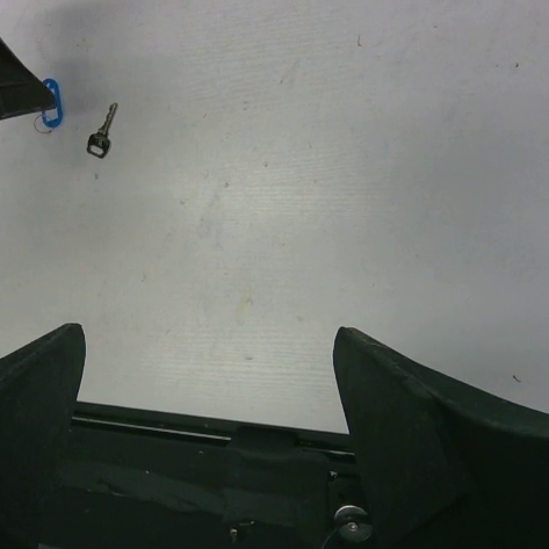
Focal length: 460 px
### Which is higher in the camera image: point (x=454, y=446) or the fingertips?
The fingertips are higher in the camera image.

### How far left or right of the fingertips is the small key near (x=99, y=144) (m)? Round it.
0.11 m left to line up with the small key near (x=99, y=144).

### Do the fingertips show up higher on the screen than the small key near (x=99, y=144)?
No.

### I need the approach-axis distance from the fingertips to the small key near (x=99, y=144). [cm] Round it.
Still 29 cm.

